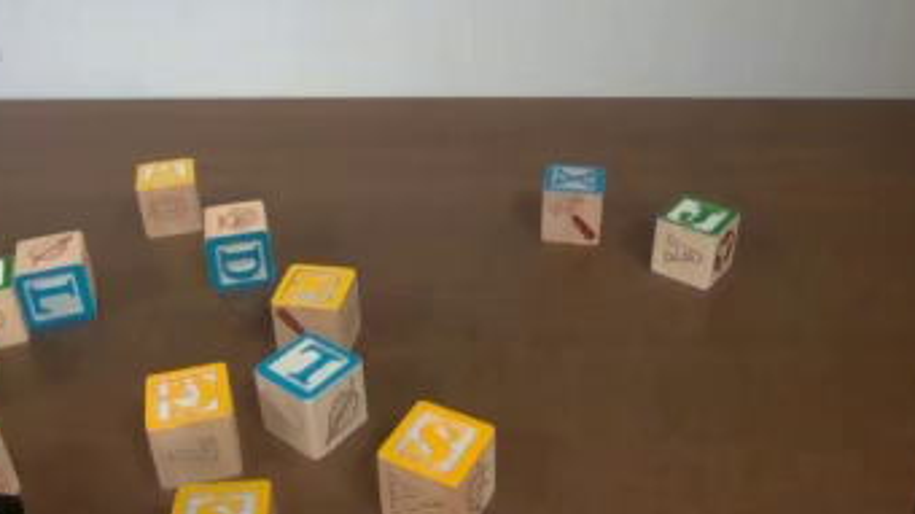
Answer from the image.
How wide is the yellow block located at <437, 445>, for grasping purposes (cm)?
2.9 centimetres
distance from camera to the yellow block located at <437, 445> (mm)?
293 millimetres
